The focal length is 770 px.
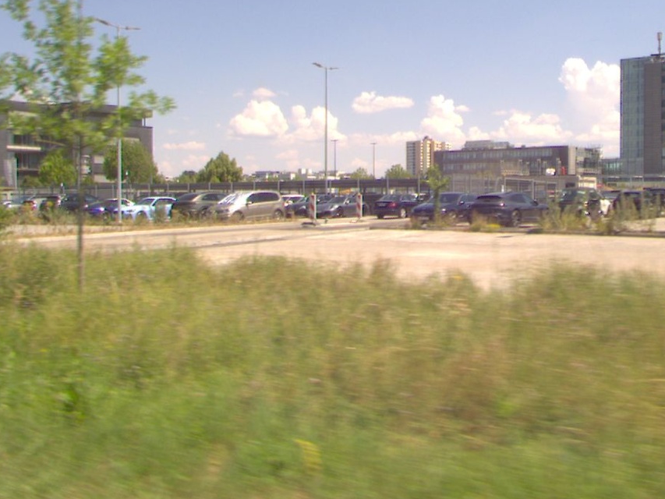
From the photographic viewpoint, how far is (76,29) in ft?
31.1

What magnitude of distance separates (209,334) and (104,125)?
396 centimetres

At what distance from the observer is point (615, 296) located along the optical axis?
282 inches

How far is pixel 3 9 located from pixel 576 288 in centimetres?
715

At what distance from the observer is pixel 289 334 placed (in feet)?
24.9

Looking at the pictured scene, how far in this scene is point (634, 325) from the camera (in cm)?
656

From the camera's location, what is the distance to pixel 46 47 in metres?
9.30

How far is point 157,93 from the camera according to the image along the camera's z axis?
30.1 feet

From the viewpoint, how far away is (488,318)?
244 inches

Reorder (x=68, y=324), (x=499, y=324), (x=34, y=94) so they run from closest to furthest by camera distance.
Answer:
(x=499, y=324)
(x=68, y=324)
(x=34, y=94)

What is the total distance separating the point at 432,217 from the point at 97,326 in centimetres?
2352

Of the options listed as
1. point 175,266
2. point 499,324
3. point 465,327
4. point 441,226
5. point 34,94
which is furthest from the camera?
point 441,226

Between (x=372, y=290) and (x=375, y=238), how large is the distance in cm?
1664

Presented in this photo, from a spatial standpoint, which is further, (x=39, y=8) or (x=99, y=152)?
(x=99, y=152)

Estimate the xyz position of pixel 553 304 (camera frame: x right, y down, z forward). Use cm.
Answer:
(234, 56, 793)

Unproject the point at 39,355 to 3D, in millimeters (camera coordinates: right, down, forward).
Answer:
(-2630, 915, 7437)

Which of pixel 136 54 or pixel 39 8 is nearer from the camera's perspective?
pixel 39 8

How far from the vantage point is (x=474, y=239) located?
23624mm

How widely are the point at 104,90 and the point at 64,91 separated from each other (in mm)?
745

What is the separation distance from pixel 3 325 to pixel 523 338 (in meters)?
5.37

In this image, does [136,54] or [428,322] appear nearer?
[428,322]

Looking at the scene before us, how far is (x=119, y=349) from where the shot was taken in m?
7.64

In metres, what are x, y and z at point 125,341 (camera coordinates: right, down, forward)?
(-1.95, 0.84, 7.73)
